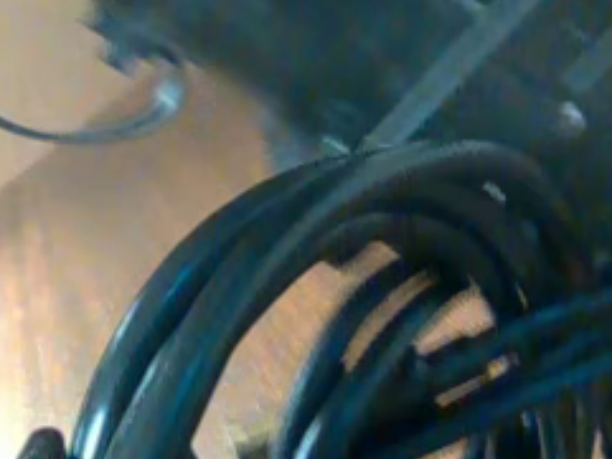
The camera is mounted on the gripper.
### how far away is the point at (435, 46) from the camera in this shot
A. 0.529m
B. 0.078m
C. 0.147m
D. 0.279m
C.

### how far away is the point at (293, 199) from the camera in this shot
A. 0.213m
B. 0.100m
B.

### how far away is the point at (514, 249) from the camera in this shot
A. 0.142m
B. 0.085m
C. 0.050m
A.

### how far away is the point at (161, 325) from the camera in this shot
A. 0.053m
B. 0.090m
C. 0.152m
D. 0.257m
B.

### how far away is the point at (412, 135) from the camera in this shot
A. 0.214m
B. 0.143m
B.

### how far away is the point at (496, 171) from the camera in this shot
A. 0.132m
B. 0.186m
A.

